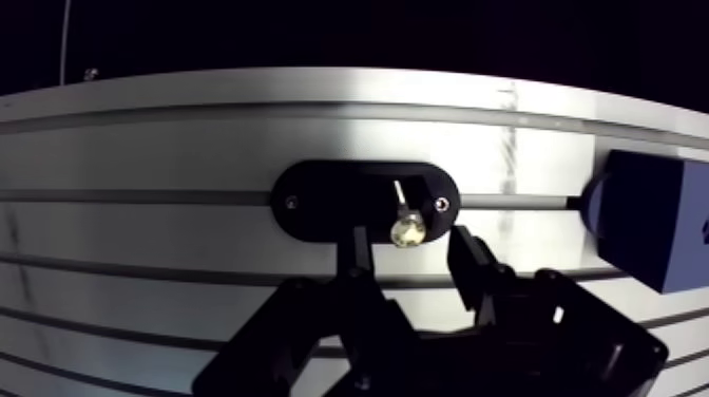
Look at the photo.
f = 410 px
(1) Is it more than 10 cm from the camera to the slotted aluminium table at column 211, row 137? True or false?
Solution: true
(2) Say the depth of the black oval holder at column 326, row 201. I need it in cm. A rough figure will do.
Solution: 21 cm
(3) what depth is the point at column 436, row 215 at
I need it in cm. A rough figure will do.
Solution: 22 cm
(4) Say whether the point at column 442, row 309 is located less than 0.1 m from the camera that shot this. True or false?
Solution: false
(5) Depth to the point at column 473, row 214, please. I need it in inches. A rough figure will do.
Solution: 9 in
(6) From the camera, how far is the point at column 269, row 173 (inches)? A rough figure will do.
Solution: 9 in
